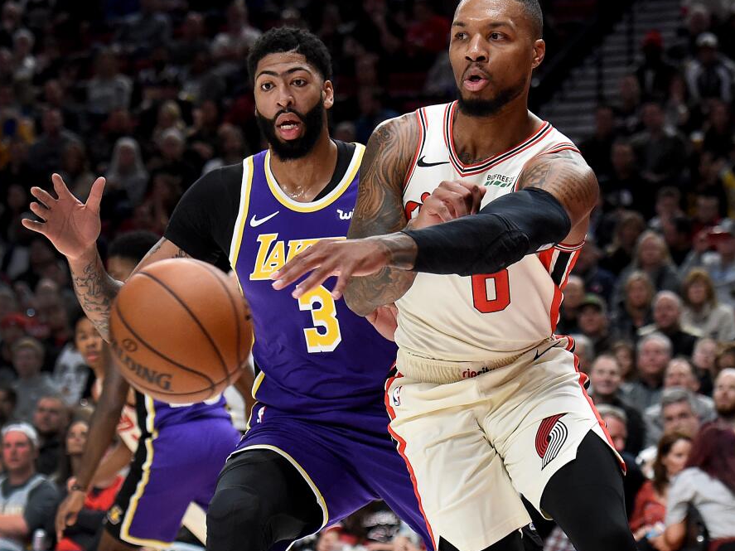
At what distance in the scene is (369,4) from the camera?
14.4 metres

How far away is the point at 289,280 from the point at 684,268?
760 cm

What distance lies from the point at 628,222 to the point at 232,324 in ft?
22.2

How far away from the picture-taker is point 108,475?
21.2 feet

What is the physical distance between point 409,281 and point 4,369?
8.18 meters

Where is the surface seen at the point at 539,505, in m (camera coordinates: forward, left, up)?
(3.64, -0.48, -0.64)

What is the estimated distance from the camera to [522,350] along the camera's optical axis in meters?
3.86

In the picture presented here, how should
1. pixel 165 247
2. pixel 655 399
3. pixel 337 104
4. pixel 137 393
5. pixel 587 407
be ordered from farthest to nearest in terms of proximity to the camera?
pixel 337 104, pixel 655 399, pixel 137 393, pixel 165 247, pixel 587 407

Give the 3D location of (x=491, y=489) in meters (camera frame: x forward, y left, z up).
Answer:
(3.80, -0.36, -0.62)

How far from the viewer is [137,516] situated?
223 inches

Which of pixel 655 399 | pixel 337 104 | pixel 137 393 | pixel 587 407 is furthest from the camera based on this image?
pixel 337 104

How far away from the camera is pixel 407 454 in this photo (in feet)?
13.1

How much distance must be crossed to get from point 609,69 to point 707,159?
10.8 ft

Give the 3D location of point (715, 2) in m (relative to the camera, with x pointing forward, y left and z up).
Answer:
(13.19, -3.53, 2.77)

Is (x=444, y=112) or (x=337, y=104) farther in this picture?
(x=337, y=104)

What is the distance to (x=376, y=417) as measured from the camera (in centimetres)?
445

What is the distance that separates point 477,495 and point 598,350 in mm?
5588

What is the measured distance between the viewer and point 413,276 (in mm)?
3856

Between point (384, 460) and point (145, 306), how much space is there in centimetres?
96

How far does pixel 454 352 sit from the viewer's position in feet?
12.7

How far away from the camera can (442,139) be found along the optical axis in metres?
3.95

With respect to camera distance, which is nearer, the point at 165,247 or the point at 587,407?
the point at 587,407

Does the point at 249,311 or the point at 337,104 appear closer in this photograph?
the point at 249,311
